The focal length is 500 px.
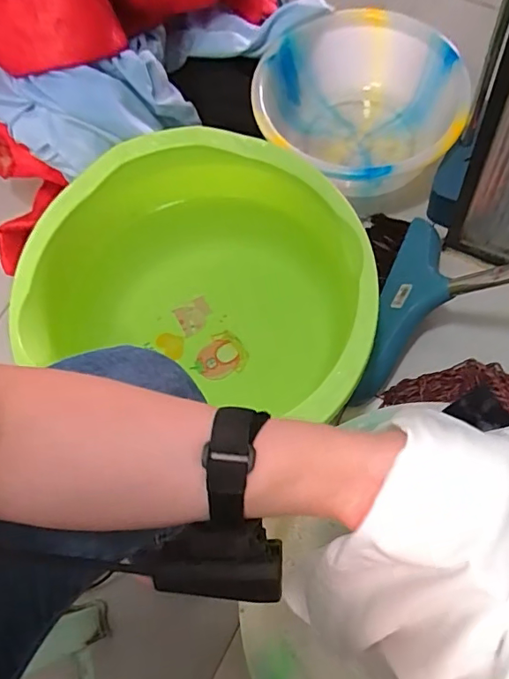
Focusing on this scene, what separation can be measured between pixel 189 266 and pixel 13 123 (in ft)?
0.98

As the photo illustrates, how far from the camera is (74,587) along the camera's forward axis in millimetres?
372

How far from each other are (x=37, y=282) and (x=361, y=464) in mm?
665

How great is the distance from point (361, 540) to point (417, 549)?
0.106 feet

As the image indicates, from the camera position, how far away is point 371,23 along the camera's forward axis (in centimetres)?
95.0

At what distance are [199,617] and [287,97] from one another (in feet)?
2.93

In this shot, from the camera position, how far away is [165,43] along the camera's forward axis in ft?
3.01

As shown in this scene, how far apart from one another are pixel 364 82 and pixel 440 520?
3.063 feet

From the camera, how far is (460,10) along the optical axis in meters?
1.11

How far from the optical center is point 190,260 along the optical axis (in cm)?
83.6

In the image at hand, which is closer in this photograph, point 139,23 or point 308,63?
point 139,23

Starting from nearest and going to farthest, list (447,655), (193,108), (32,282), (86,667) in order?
(447,655) < (86,667) < (32,282) < (193,108)

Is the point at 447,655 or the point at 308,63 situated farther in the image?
the point at 308,63

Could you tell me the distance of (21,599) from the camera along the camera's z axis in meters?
0.36

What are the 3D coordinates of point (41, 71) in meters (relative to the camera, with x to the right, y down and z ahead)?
(-0.273, -0.344, 0.790)

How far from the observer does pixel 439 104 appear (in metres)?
0.93

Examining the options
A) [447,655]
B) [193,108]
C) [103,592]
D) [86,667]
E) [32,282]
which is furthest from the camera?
[193,108]

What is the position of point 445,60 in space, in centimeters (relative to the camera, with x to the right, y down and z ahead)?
(34.9, -48.4, 93.5)

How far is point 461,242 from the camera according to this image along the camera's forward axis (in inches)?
32.39

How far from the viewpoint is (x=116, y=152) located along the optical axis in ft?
2.47

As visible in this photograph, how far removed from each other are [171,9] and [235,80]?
0.12m

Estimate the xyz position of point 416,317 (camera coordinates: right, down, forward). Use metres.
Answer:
(0.246, -0.027, 0.730)
